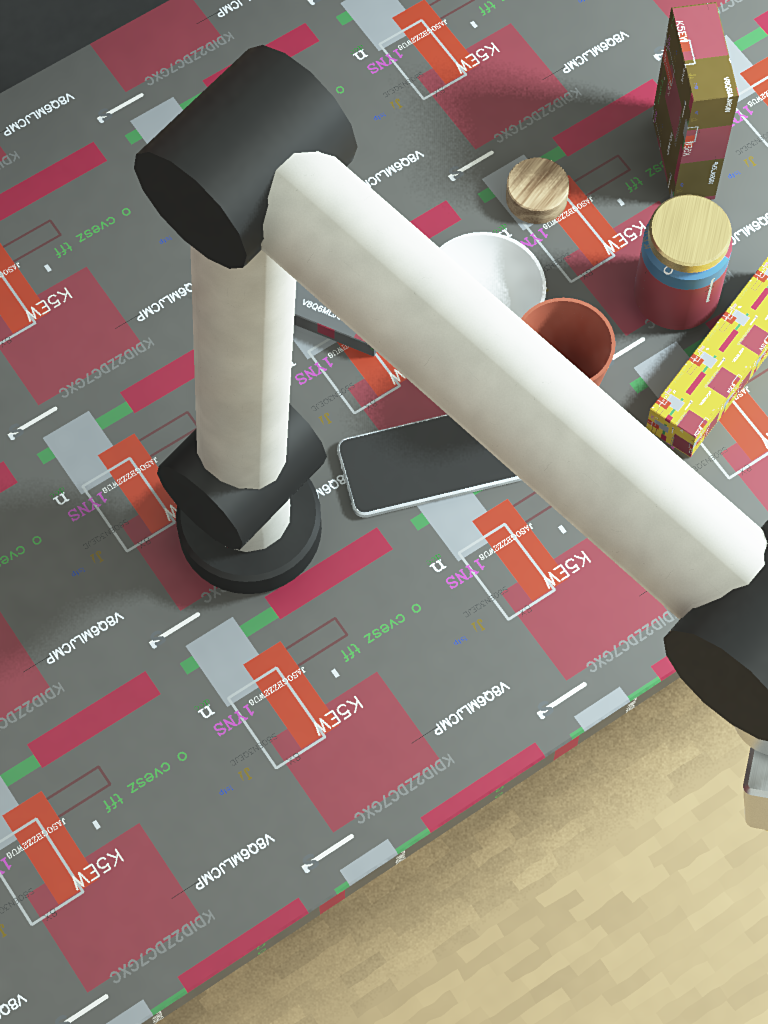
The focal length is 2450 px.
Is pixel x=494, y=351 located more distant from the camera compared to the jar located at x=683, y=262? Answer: No
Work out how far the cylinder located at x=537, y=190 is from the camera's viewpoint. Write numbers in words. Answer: Two hundred sixteen centimetres
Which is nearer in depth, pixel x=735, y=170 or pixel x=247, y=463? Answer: Pixel x=247, y=463
